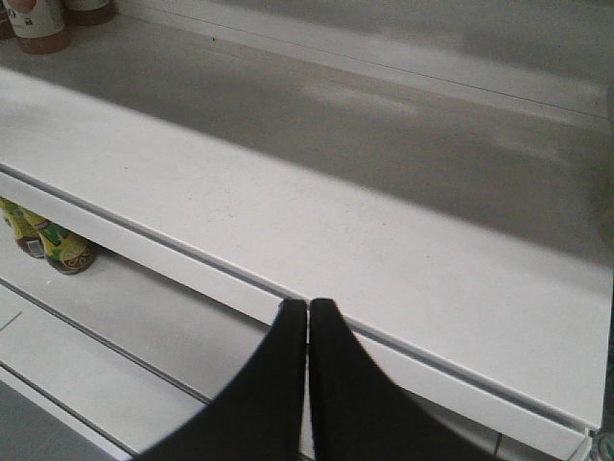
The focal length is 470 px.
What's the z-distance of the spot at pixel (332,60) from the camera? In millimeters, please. It's 612 mm away.
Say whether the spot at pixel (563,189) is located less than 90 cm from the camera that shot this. Yep
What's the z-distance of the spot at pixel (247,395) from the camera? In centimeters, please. 7.5 cm, roughly.
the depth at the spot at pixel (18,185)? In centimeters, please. Roughly 45.4 cm.
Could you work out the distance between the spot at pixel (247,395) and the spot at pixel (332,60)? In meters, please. It comes to 0.586 m.
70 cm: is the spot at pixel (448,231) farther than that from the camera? Nope
